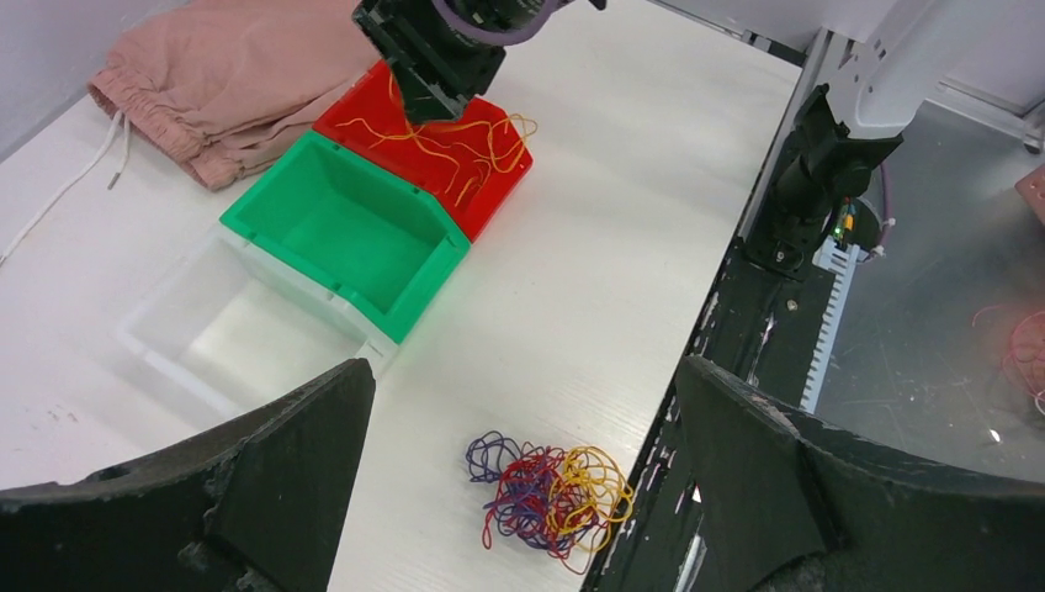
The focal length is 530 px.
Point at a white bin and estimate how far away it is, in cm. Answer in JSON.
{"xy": [237, 327], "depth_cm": 49.1}
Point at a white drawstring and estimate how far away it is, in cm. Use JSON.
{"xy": [117, 117], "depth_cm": 55.4}
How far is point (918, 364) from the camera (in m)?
0.535
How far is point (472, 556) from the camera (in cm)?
43.4
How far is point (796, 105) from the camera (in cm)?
66.1
